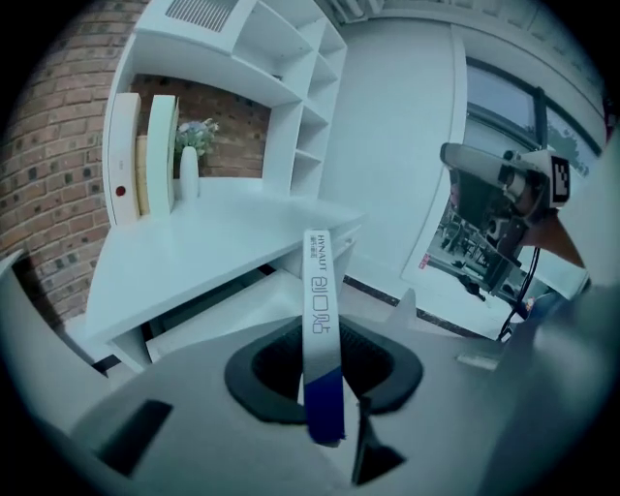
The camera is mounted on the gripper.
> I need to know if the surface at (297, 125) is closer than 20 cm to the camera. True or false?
False.
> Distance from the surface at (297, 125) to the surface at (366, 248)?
That's roughly 99.1 cm.
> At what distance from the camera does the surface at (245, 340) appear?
I'd estimate 6.8 cm.
